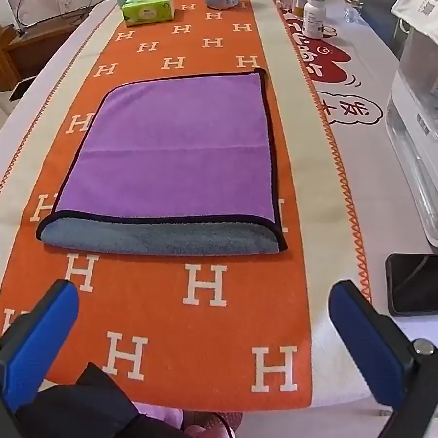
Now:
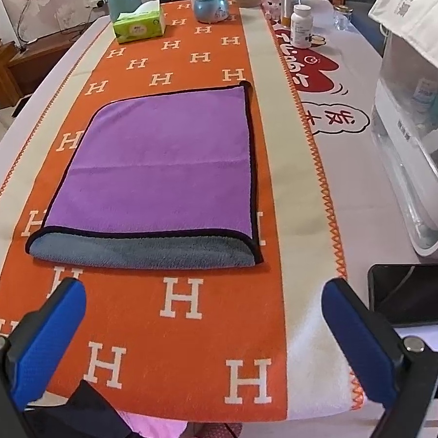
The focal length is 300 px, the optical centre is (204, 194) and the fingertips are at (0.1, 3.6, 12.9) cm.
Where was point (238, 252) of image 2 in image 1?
[263, 238]
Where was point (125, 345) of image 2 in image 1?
[146, 335]
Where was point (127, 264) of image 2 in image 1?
[148, 250]
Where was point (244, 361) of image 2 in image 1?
[270, 349]
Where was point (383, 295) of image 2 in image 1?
[397, 283]
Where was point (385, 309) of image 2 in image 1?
[402, 297]
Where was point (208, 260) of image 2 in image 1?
[233, 247]
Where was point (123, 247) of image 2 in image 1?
[143, 233]
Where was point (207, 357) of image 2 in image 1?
[232, 345]
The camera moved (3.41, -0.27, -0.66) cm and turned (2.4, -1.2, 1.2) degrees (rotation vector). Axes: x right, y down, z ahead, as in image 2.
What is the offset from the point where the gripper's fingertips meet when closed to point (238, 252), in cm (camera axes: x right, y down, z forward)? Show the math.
Match in image 1: (263, 238)
Lens distortion: small
With the camera's turn undone = (263, 238) rotated by (-2.4, 1.2, -1.2) degrees = (271, 250)
Disparity in x = 271 - 238 = 33 px
Pixels from centre = 271 - 204 = 67 px
Depth = (focal length · move right - pixels from centre · move ahead) / disparity = (300 · 3.41 - 67 · (-0.66)) / 33 = (1023 - (-44.22)) / 33 = 1067.22 / 33 = 32.3 cm
Right of the camera ≈ 3.8 cm
Down from the camera ≈ 6.3 cm
From the fingertips = (right, down, depth) - fingertips = (3.8, 6.3, 32.3) - (0.1, 3.6, 12.9) = (3.7, 2.7, 19.4) cm
Would closing now pinch that exact spot? no
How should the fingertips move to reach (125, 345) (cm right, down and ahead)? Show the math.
Match in image 1: (146, 335)
Lens distortion: too large to triangulate
Depth ≈ 28.3 cm
Right of the camera ≈ -8.4 cm
Down from the camera ≈ 16.1 cm
From the fingertips = (right, down, depth) - fingertips = (-8.4, 16.1, 28.3) - (0.1, 3.6, 12.9) = (-8.5, 12.5, 15.4) cm
Would closing now pinch that exact spot? no
